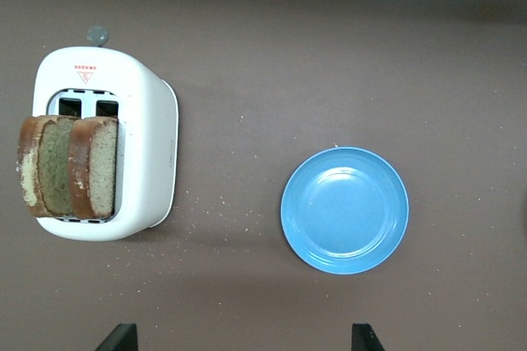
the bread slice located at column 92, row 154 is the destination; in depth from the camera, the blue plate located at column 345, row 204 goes closer
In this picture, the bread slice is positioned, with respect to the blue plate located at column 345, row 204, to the left.
